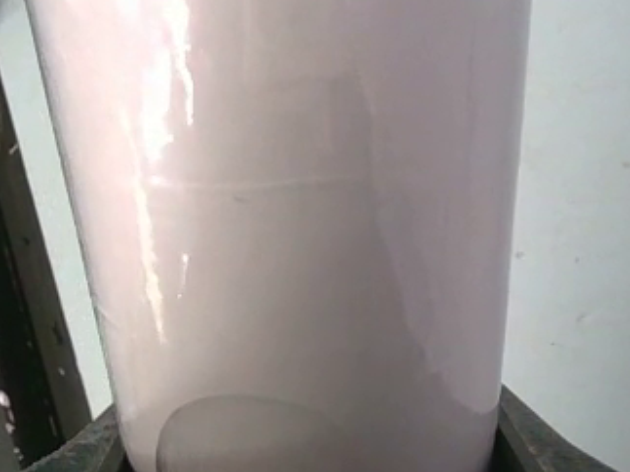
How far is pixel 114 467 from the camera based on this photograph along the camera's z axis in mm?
100

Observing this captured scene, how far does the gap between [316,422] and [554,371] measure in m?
0.181

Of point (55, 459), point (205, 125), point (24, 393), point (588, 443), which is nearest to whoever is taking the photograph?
point (205, 125)

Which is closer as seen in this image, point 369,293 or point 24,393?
point 369,293

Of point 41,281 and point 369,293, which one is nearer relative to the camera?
point 369,293

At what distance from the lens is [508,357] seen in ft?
0.849

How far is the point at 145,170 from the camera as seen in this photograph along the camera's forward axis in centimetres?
8.3

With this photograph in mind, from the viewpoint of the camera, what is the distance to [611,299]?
0.250 m

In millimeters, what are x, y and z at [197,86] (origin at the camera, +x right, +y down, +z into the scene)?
(-11, -13, 78)

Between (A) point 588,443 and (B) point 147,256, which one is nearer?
(B) point 147,256

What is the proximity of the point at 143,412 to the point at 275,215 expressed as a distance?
0.105ft

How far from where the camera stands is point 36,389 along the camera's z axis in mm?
318

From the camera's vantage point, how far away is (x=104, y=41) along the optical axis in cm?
8.0

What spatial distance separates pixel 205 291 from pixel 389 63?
0.029 m

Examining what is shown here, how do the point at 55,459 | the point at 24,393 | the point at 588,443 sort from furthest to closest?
the point at 24,393, the point at 588,443, the point at 55,459

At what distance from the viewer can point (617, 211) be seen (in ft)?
0.823

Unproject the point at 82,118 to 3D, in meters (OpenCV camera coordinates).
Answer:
(-0.023, -0.012, 0.086)

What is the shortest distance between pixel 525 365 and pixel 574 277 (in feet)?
0.101

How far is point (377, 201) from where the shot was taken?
83 mm

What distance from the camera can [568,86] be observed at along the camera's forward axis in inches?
10.16

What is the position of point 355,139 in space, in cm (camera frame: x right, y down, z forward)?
(0.4, -0.9, 8.0)
